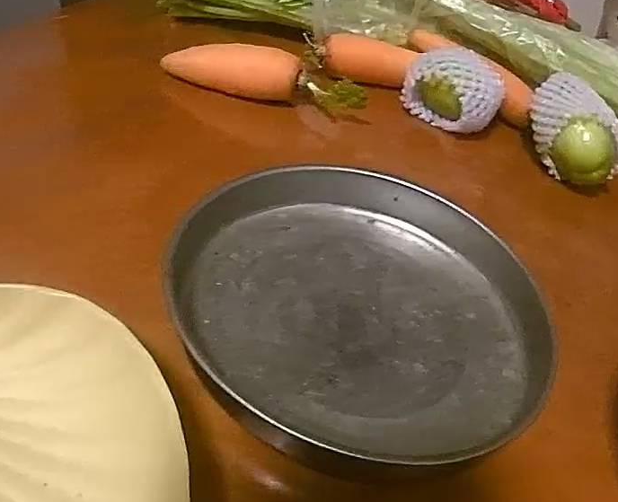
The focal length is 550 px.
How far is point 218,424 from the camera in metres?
0.159

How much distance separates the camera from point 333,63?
35.0 centimetres

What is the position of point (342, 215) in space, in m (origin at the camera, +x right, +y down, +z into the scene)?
(0.015, -0.015, 0.240)

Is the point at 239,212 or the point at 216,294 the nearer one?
the point at 216,294

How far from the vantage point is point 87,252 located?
0.677 feet

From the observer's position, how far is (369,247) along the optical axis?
9.04 inches

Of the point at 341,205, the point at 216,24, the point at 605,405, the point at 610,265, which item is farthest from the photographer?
the point at 216,24

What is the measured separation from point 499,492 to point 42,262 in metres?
0.185

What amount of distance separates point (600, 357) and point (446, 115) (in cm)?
16.9

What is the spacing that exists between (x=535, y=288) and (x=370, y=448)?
3.70 inches

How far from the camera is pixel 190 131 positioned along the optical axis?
11.32 inches

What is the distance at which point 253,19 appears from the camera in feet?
1.362

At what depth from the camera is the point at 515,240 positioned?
26.5cm

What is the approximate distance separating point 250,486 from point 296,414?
2.7cm

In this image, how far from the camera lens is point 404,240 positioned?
235 millimetres

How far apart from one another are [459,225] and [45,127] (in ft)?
0.716

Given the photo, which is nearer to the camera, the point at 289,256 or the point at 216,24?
the point at 289,256

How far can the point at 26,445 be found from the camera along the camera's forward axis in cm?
12.8

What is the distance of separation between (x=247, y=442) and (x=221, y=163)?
150mm

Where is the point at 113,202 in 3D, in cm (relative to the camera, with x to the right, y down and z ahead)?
(-8.3, -2.3, 23.3)

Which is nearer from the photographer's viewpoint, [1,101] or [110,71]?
[1,101]

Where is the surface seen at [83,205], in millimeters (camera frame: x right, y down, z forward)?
(-96, -23, 229)

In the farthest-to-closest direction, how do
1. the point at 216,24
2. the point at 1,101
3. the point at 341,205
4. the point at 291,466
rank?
the point at 216,24, the point at 1,101, the point at 341,205, the point at 291,466
